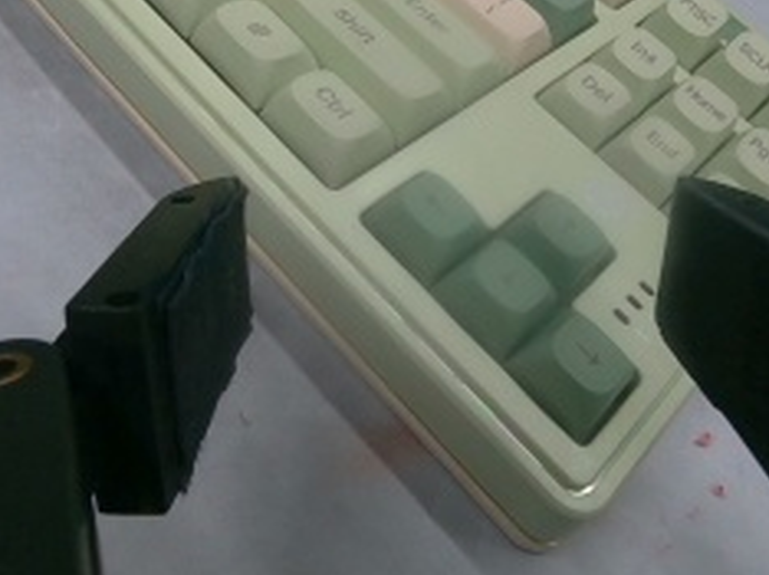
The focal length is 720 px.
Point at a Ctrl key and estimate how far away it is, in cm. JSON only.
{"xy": [326, 123], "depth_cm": 13.8}
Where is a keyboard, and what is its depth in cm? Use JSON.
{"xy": [389, 31], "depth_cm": 15.7}
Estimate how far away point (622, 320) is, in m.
0.14
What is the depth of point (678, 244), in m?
0.10
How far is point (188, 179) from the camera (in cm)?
15.1
